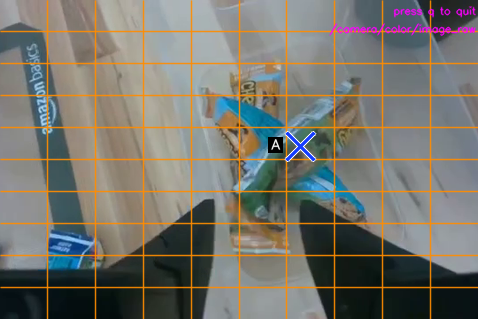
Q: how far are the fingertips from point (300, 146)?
Approximately 71mm.
